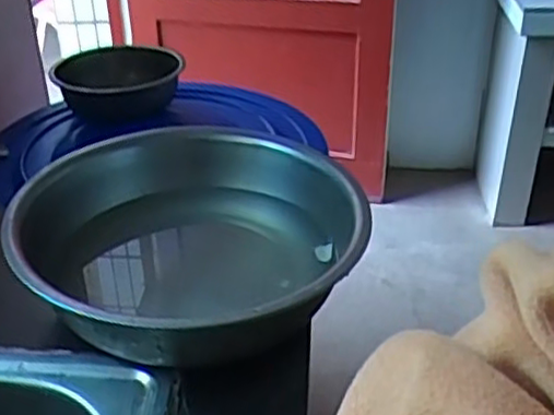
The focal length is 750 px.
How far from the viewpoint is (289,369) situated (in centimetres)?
68.3

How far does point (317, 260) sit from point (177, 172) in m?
0.197

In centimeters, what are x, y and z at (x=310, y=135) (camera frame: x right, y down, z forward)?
(5.5, -11.7, 123.0)

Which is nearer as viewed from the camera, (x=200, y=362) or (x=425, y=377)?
(x=425, y=377)

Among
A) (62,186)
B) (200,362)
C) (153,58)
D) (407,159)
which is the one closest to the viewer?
(200,362)

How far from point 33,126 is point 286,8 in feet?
2.876

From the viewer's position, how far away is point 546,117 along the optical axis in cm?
194.8

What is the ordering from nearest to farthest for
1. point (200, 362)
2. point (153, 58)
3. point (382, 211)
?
1. point (200, 362)
2. point (153, 58)
3. point (382, 211)

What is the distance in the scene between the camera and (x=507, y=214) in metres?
2.111

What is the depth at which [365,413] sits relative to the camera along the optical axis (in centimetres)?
33.0

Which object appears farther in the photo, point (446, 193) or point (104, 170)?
point (446, 193)

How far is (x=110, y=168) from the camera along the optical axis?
2.637 feet

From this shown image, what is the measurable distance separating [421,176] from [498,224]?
292 millimetres

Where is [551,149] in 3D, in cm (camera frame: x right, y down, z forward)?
(70.4, -15.0, 195.2)

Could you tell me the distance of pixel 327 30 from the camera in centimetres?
187.5

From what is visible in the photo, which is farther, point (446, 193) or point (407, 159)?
point (407, 159)

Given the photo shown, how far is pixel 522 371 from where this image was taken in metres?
0.303

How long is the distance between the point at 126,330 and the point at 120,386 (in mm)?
90

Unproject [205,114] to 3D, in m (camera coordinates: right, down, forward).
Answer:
(-0.121, -0.159, 1.273)

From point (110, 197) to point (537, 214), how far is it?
163.2 centimetres

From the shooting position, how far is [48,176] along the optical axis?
2.527 feet

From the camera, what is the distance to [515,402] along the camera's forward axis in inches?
11.02

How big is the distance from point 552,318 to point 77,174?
0.583m
